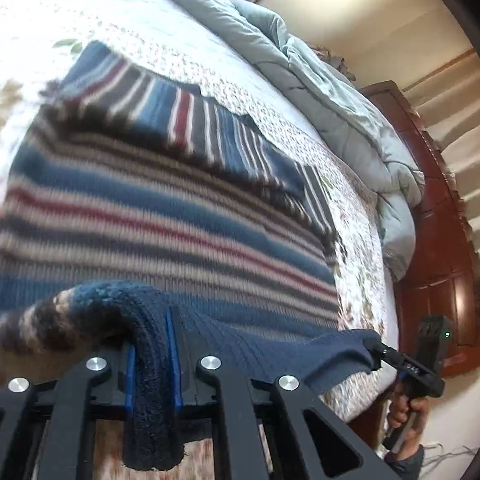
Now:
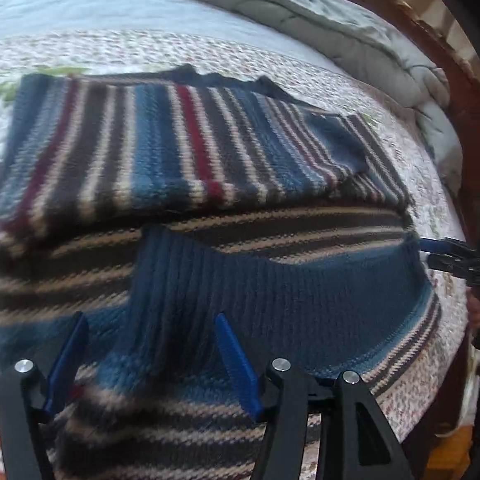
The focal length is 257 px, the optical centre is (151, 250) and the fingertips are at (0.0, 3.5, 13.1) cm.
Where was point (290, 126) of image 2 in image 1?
[248, 143]
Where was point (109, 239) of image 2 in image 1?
[111, 143]
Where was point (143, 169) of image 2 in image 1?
[145, 115]
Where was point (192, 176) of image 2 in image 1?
[172, 130]
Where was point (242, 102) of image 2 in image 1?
[221, 116]
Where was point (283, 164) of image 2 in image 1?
[232, 154]
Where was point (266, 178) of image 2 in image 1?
[216, 154]
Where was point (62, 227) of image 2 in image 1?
[91, 120]
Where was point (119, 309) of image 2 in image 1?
[102, 177]
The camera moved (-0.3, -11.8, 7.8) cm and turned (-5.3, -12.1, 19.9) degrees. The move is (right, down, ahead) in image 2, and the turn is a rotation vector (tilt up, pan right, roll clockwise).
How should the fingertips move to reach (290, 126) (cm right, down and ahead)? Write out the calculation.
Same point in image 1: (248, 143)
Lens distortion: noticeable, but triangulation still works here
Without the rotation = (248, 143) rotated by (5.3, 12.1, -19.9) degrees = (267, 61)
Parallax in y = 61 - 126 = -65 px
Pixels from centre = 61 - 250 = -189 px
Depth = (focal length * move down - pixels from centre * move ahead) / parallax = (257 * (-11.8) - (-189) * 7.8) / (-65) = (-3032.6 - (-1474.2)) / (-65) = -1558.4 / (-65) = 24.0 cm
Right of the camera ≈ 16.1 cm
Down from the camera ≈ -14.4 cm
From the fingertips = (right, down, depth) - fingertips = (16.1, -14.4, 24.0) - (0.0, 3.5, 13.1) = (16.1, -17.9, 10.9) cm
Would closing now pinch that exact spot? no
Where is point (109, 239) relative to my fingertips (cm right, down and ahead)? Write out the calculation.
Same point in image 1: (111, 143)
Lens distortion: too large to triangulate
Estimated depth ≈ 16.3 cm
Right of the camera = (x - centre x) * depth / focal length = (109 - 151) * 16.3 / 257 = -2.7 cm
Down from the camera = (y - centre y) * depth / focal length = (239 - 250) * 16.3 / 257 = -0.7 cm
From the fingertips = (right, down, depth) - fingertips = (-2.7, -0.7, 16.3) - (0.0, 3.5, 13.1) = (-2.7, -4.2, 3.2) cm
Would closing now pinch that exact spot? no
